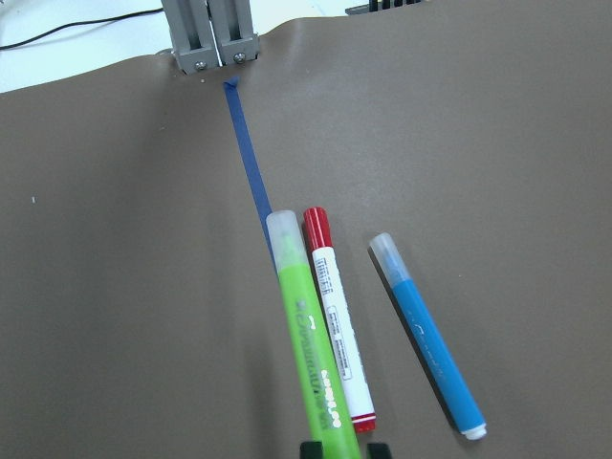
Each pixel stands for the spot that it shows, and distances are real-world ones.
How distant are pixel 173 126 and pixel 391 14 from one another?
0.22m

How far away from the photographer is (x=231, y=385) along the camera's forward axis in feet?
0.90

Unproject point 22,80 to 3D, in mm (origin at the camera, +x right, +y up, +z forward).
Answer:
(-326, 169, 504)

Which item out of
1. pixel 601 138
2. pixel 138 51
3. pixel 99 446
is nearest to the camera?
pixel 99 446

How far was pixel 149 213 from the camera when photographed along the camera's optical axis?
12.66 inches

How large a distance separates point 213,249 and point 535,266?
0.22m

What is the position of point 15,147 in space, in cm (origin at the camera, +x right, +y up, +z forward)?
(-22.8, 6.3, 34.5)

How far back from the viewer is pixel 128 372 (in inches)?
10.88

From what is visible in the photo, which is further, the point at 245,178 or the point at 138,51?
the point at 138,51

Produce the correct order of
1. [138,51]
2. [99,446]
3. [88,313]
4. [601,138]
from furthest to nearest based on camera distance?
[138,51], [601,138], [88,313], [99,446]

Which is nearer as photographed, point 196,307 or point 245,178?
point 196,307

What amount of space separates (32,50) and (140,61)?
0.821 ft

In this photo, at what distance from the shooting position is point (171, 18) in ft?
1.05

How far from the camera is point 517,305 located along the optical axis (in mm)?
294

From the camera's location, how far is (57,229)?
0.32m

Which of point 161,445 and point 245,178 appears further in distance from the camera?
point 245,178

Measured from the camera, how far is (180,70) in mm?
371

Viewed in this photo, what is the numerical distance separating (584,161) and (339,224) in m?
0.20

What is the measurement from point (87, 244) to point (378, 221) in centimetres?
20.8

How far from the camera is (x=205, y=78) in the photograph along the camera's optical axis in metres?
0.37

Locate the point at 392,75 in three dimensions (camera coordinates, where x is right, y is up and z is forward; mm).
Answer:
(73, 130, 375)

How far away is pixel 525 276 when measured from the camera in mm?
302

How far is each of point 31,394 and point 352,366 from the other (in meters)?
0.20
